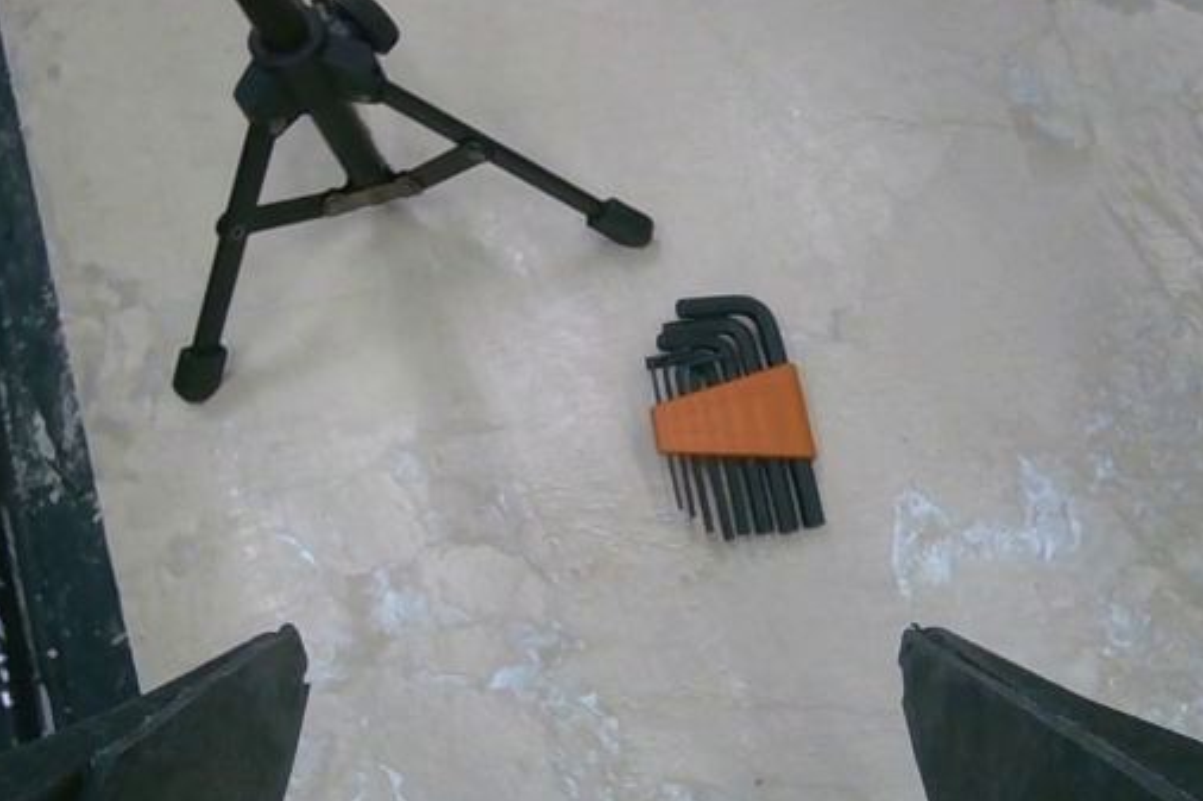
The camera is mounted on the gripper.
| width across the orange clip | 2.4 cm |
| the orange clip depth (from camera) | 32.1 cm |
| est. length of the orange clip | 4.9 cm |
